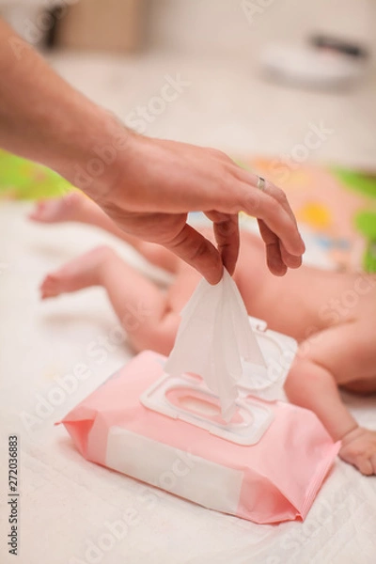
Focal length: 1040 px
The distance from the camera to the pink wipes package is 70 cm.
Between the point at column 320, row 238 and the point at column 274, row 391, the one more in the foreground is the point at column 274, row 391.
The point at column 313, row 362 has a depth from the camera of 78 cm.
